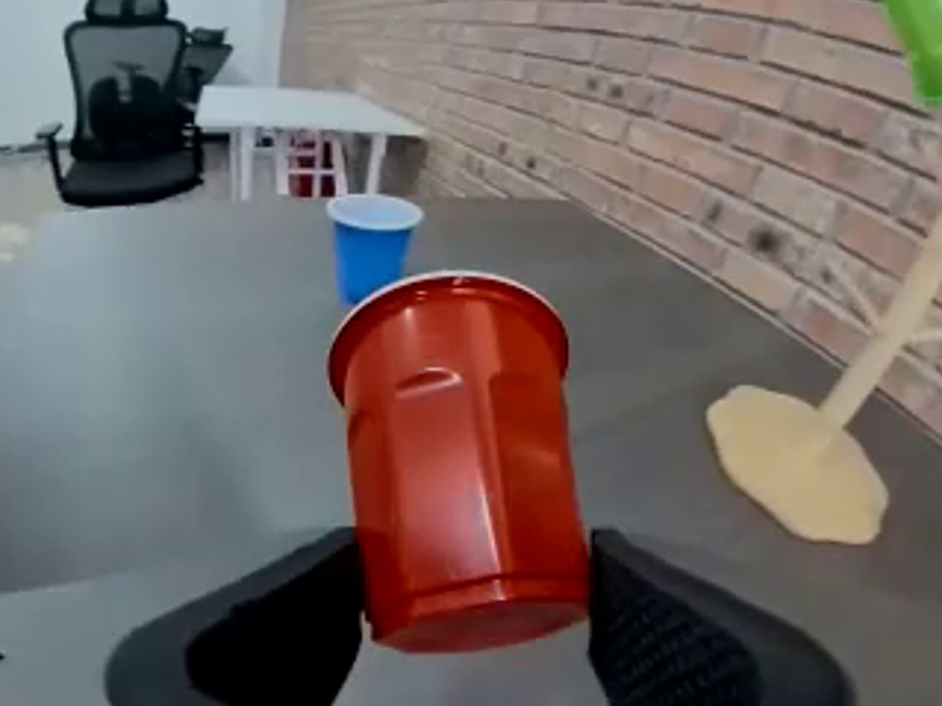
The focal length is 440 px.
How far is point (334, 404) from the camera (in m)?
0.274
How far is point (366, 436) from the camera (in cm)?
9.5
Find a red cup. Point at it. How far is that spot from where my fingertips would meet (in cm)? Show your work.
Where the fingertips would meet: pixel (448, 526), depth ≈ 10.7 cm
Red cup: pixel (460, 442), depth ≈ 8.7 cm
Forward = object depth − fingertip depth = 8.7 − 10.7 = -2.0 cm
Right of the fingertips ≈ 0.4 cm
Down from the fingertips ≈ -2.8 cm
Distance = √(forward² + right² + down²) = √((-2.0)² + 0.4² + (-2.8)²) = 3.5 cm
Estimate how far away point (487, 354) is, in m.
0.097
